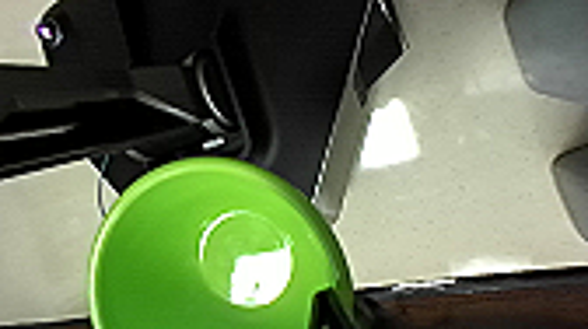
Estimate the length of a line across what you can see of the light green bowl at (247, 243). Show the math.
Real size ≈ 12.8 cm
Endpoints: (96, 243), (337, 243)
Size in pixels = 337 − 96 = 241 px
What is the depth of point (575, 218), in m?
0.611
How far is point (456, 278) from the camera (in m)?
0.762
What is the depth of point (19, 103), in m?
0.245
